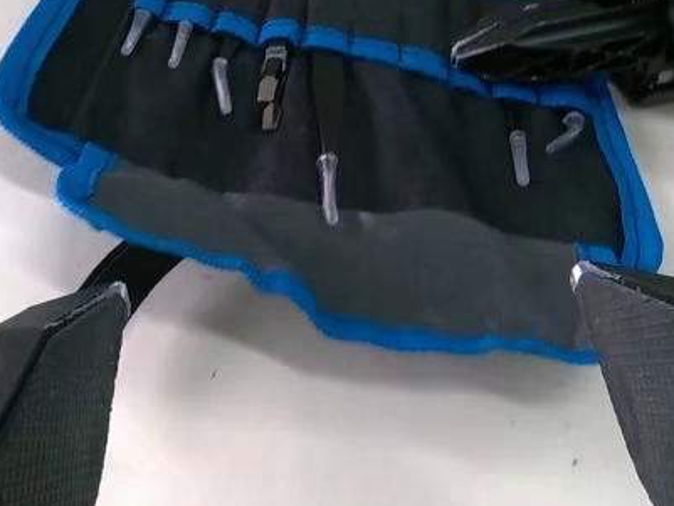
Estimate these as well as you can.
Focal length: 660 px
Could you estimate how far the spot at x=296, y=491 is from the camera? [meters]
about 0.150 meters
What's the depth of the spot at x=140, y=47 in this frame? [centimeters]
about 22.3 centimeters
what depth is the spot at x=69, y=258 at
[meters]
about 0.169 meters
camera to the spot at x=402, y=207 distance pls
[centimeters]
about 20.7 centimeters
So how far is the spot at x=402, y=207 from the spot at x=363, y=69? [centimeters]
about 6.2 centimeters
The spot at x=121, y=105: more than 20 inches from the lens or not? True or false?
false
